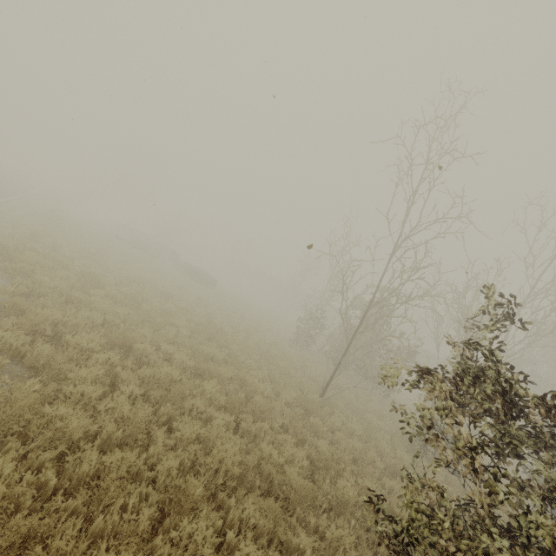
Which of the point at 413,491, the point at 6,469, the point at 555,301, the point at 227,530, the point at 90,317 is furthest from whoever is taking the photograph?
the point at 555,301

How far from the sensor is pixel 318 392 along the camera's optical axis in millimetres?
12477

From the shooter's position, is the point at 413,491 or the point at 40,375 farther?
the point at 40,375

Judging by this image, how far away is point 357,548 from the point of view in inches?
193

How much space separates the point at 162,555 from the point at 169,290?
15.2 m

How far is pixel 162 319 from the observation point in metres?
11.6

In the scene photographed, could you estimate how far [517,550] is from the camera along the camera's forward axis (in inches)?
125

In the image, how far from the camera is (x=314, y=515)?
5.62m

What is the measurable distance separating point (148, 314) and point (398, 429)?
40.0 ft

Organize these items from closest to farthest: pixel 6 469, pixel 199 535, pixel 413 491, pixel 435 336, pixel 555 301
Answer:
pixel 6 469, pixel 199 535, pixel 413 491, pixel 555 301, pixel 435 336

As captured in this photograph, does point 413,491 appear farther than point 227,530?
No

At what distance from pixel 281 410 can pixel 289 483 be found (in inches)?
132

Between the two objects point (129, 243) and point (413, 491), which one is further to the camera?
point (129, 243)

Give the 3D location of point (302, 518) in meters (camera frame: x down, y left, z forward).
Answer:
(4.45, -0.46, 5.14)

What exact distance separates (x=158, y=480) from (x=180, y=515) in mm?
654

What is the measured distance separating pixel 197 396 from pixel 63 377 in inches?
119

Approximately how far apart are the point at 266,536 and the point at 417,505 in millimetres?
2522

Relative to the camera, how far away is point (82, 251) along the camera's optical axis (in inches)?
599

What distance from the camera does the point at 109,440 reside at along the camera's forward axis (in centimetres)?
463

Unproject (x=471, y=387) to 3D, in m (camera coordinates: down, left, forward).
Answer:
(1.46, -2.57, 3.70)

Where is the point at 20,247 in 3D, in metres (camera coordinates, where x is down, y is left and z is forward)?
(-1.17, 9.81, 10.59)

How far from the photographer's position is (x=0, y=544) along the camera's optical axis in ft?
8.27

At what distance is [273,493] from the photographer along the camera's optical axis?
5.54m
